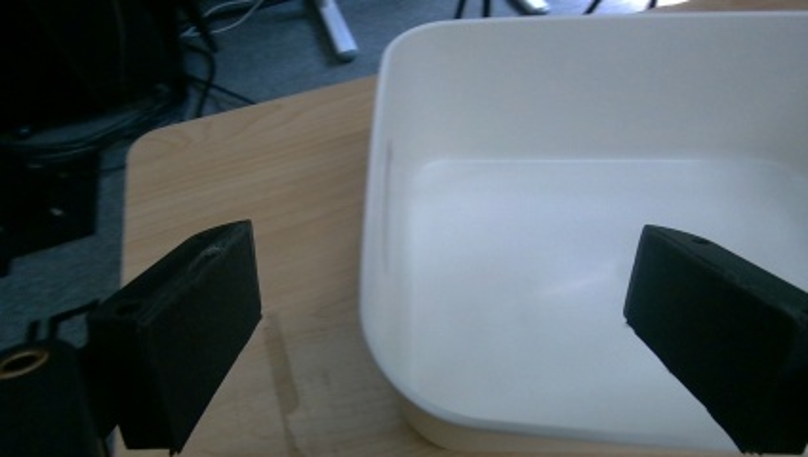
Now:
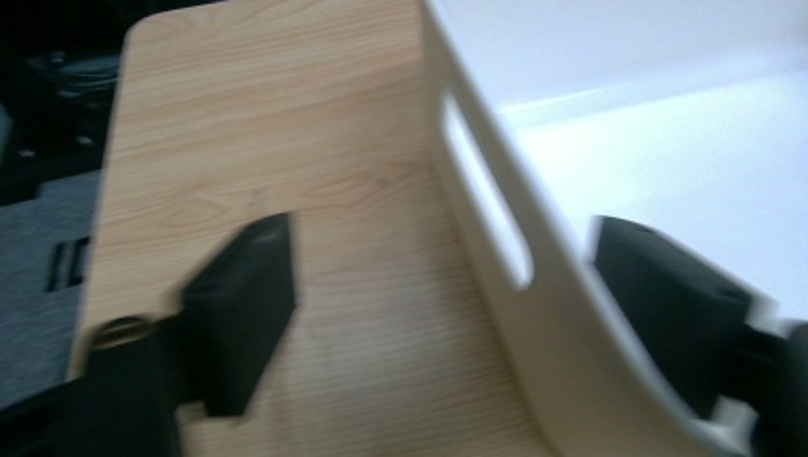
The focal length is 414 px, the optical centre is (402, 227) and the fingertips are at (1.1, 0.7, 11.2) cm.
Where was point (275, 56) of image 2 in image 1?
[270, 170]
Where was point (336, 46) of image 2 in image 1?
[326, 157]
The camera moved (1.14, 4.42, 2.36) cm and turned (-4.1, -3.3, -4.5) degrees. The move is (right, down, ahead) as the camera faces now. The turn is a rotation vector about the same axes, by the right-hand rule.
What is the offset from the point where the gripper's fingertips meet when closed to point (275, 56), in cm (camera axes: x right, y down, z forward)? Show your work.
In image 1: (270, 170)
Lens distortion: small
Without the rotation = (270, 170) rotated by (4.1, 3.3, 4.5) degrees = (300, 131)
Parallax in y = 131 - 56 = 75 px
Pixels from centre = 131 - 227 = -96 px
Depth = (focal length * move down - pixels from centre * move ahead) / parallax = (414 * 4.42 - (-96) * 2.36) / 75 = (1829.88 - (-226.56)) / 75 = 2056.44 / 75 = 27.4 cm
Right of the camera: about -8.5 cm
Down from the camera: about -11.5 cm
From the fingertips = (right, down, depth) - fingertips = (-8.5, -11.5, 27.4) - (1.1, 0.7, 11.2) = (-9.6, -12.2, 16.2) cm
Is that point where the fingertips would close? no
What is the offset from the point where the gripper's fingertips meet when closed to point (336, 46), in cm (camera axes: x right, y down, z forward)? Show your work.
In image 1: (326, 157)
Lens distortion: small
Without the rotation = (326, 157) rotated by (4.1, 3.3, 4.5) degrees = (356, 122)
Parallax in y = 122 - 46 = 76 px
Pixels from centre = 122 - 227 = -105 px
Depth = (focal length * move down - pixels from centre * move ahead) / parallax = (414 * 4.42 - (-105) * 2.36) / 76 = (1829.88 - (-247.8)) / 76 = 2077.68 / 76 = 27.3 cm
Right of the camera = (x - centre x) * depth / focal length = (336 - 402) * 27.3 / 414 = -4.4 cm
Down from the camera = (y - centre y) * depth / focal length = (46 - 227) * 27.3 / 414 = -11.9 cm
From the fingertips = (right, down, depth) - fingertips = (-4.4, -11.9, 27.3) - (1.1, 0.7, 11.2) = (-5.5, -12.6, 16.1) cm
Is that point where the fingertips would close? no
